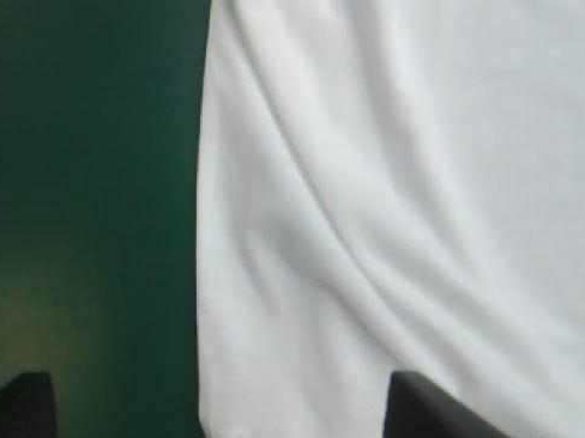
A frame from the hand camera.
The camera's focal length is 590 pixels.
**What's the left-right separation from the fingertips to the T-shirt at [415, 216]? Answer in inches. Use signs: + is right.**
3.4

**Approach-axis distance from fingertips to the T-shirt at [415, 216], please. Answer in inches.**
5.7

